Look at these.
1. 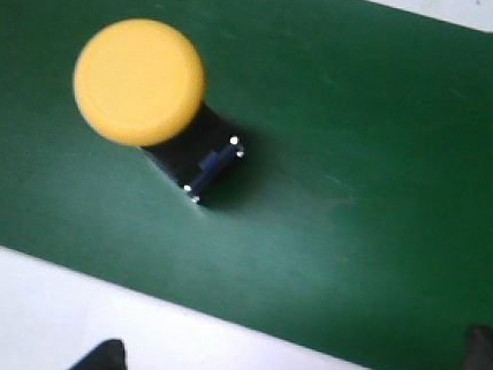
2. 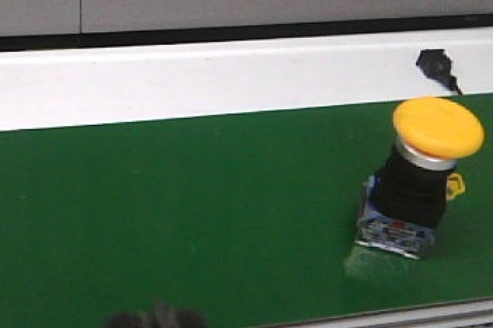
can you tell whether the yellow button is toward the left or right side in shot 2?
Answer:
right
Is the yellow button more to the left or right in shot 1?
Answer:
left
